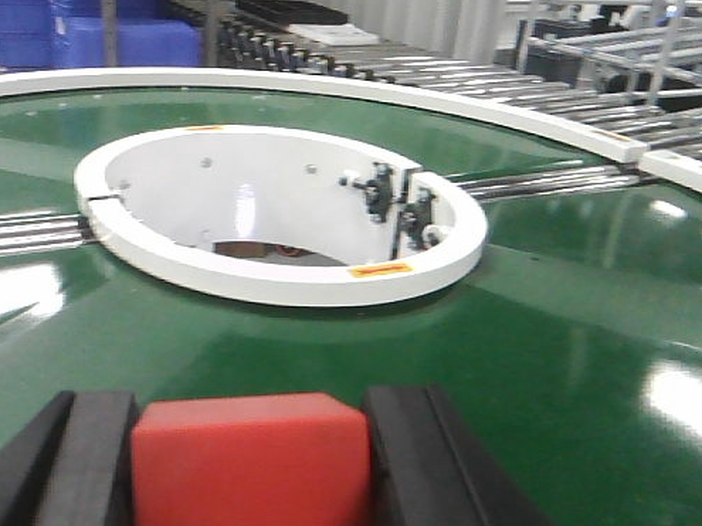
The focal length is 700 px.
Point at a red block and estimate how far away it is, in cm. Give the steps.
Position in the image: (253, 487)
Opposite edges: (136, 516), (369, 510)
Span in pixels = sqrt((369 - 136)**2 + (516 - 510)**2) = 233 px
Actual span ~ 3.4 cm
Distance from the camera = focal length * actual span / span in pixels = 700 * 3.4 / 233 = 10.2 cm
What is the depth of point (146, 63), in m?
2.618
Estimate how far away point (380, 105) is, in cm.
173.0
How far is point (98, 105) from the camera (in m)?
1.572
